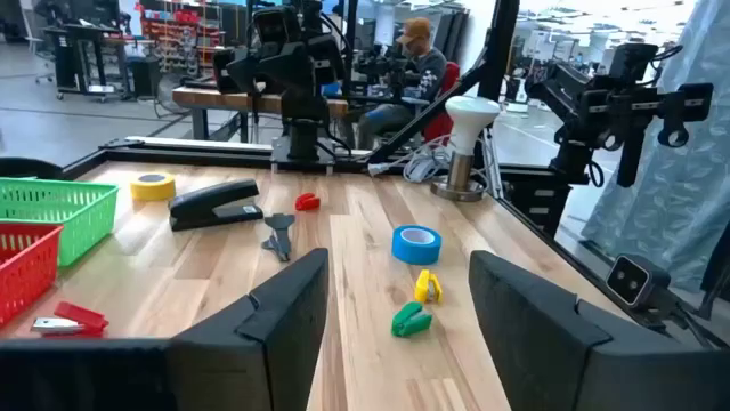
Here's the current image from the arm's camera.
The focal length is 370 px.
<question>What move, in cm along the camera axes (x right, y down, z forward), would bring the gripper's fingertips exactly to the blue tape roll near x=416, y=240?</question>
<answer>(5.2, 1.9, 36.5)</answer>
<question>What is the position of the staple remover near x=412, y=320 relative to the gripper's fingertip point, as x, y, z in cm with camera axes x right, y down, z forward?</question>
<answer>(3.0, 8.1, 22.6)</answer>
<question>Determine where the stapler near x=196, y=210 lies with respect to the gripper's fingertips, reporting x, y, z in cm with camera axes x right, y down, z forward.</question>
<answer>(-23.3, -1.9, 36.9)</answer>
